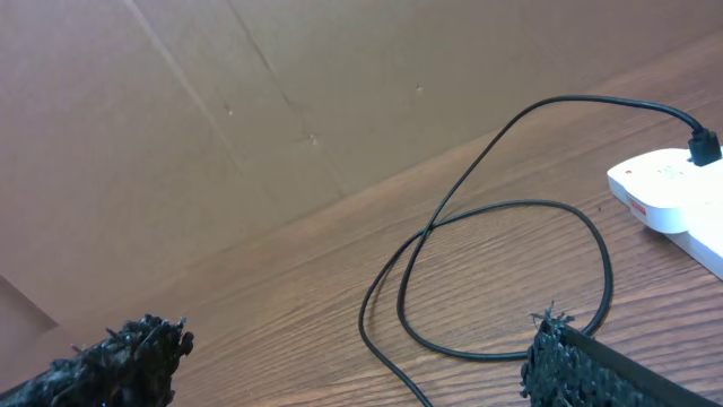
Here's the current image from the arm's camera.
**If this picture were projected onto a screen, which side would the plug be on for the audience in front: right or left?**
Right.

**Sliding the power strip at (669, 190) straight sideways out of the frame, which way is the longer trip, left or right?**
Left.

**To move the plug toward the frame edge it is already nearest, should the wrist yaw left or right?**
Left.

